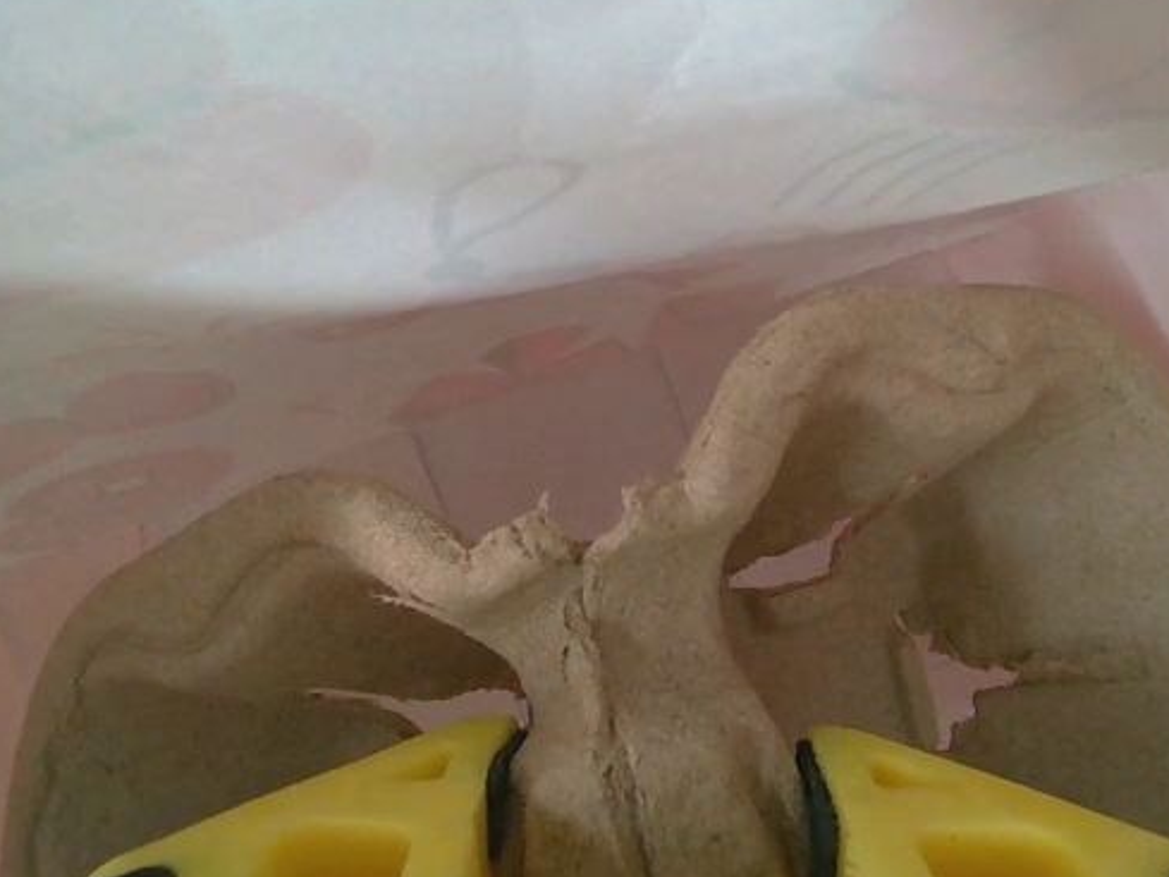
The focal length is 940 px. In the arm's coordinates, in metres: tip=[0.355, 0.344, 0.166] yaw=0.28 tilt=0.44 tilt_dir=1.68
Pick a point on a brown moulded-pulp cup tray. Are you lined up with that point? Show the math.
Brown moulded-pulp cup tray: at (1043, 500)
Going straight down, the gripper lands at: (673, 768)
Offset right in the image ~ 0.047 m
Offset up in the image ~ 0.024 m
Image right, in the arm's axes = (cos(yaw), sin(yaw)) = (cos(0.28), sin(0.28)) = (0.961, 0.276)
Image up, in the arm's axes = (-sin(yaw), cos(yaw)) = (-0.276, 0.961)
Move = offset right * image right + offset up * image up = 0.047 * (0.961, 0.276) + 0.024 * (-0.276, 0.961) = (0.039, 0.036) m
Goal = tip + move = (0.355, 0.344) + (0.039, 0.036) = (0.394, 0.380) m
Distance to move = sqrt(0.039**2 + 0.036**2) = 0.053 m
Lined up (within 0.02 m)? 0.053 >= 0.02, so no
